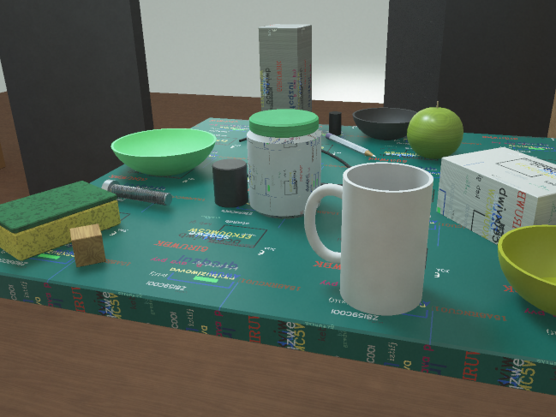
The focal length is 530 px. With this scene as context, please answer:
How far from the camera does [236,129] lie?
3.232 ft

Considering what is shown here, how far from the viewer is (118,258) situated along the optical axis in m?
0.529

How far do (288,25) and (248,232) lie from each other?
474 mm

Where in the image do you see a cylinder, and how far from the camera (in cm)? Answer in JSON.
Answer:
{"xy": [230, 182], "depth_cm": 62.8}

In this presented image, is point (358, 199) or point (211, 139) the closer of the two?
point (358, 199)

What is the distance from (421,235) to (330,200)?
0.826ft

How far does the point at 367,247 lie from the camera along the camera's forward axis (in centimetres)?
40.9

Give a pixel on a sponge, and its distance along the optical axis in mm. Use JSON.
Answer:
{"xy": [49, 218], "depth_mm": 537}

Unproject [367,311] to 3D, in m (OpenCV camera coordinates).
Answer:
(0.073, 0.084, 0.430)

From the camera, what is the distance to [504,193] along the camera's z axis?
513mm

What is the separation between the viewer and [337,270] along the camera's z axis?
49.7 cm

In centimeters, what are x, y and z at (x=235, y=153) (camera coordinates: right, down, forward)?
(-6.8, -8.8, 84.6)

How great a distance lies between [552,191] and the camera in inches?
19.21

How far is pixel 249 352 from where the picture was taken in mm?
1660

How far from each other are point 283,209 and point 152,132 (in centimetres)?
32.7

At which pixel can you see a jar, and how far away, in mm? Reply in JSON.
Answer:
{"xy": [283, 161], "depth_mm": 574}

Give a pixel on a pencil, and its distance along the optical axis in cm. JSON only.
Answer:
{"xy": [349, 145], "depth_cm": 85.1}

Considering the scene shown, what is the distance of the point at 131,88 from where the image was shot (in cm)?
194.3

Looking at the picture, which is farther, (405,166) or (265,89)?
(265,89)

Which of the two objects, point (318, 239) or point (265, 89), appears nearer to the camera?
point (318, 239)

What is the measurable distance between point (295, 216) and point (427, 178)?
0.213 metres
